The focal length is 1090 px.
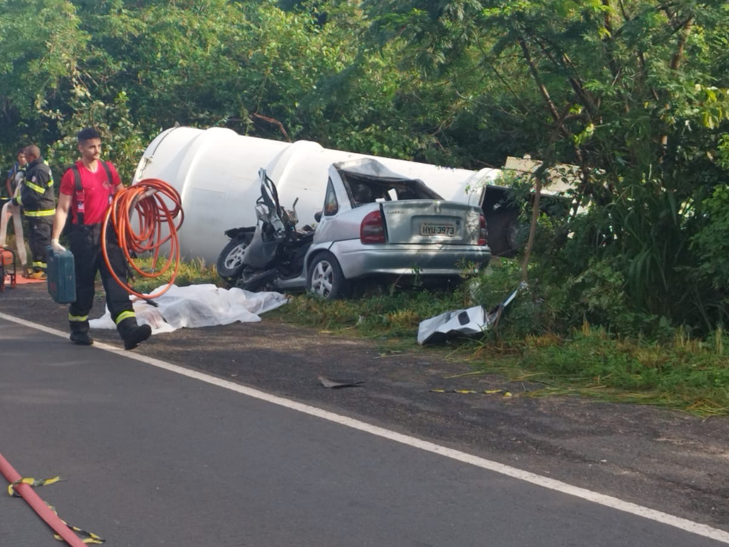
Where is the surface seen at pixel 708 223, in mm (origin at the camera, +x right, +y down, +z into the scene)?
(2964, -433, 9553)

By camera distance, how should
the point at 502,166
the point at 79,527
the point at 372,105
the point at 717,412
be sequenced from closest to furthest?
the point at 79,527, the point at 717,412, the point at 502,166, the point at 372,105

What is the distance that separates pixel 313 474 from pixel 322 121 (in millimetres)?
15065

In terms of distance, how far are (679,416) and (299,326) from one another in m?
5.11

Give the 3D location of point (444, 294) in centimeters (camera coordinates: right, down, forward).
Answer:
(91, 24, 1242)

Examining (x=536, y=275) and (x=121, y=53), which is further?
(x=121, y=53)

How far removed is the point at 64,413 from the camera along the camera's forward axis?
721 centimetres

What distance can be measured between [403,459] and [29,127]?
20352 mm

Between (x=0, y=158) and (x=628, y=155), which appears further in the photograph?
(x=0, y=158)

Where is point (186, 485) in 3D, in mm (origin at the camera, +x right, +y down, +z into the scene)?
(-913, 1084, 5583)

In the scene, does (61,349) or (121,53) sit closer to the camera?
(61,349)

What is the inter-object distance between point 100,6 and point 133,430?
20998 millimetres

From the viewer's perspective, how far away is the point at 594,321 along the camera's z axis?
986cm

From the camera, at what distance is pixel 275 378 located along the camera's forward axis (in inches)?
342

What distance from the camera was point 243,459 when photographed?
6120 mm

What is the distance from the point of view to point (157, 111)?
2276 cm

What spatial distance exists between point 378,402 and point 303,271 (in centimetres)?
535

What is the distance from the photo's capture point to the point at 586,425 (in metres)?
7.16

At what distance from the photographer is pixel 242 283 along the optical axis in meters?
13.7

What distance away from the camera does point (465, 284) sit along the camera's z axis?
12.0m

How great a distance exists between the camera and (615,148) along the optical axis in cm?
1047

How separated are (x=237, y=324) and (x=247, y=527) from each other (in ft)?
22.7

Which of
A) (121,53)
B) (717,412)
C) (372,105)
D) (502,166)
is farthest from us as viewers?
(121,53)
